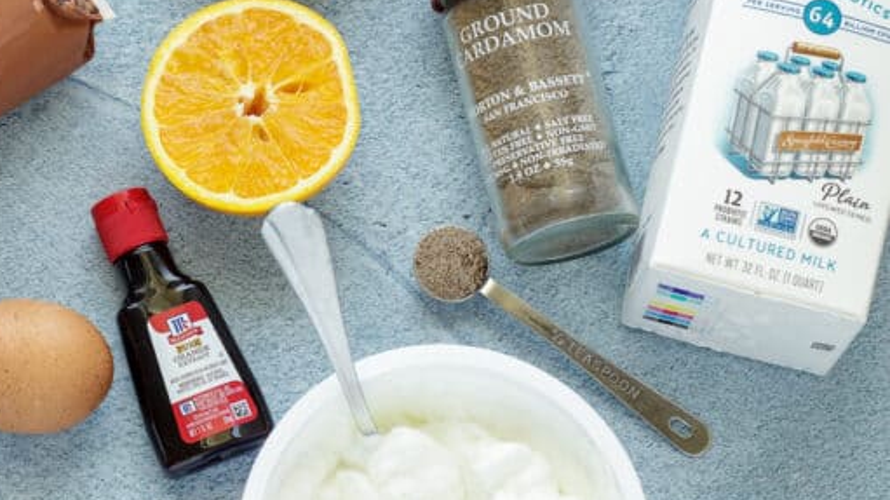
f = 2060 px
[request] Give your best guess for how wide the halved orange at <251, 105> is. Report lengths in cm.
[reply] 7 cm
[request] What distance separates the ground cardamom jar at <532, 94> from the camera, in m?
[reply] 0.66 m
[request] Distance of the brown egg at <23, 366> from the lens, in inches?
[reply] 25 in
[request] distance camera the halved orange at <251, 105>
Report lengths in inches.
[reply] 26 in
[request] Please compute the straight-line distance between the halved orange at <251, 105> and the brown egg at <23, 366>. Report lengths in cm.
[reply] 11 cm
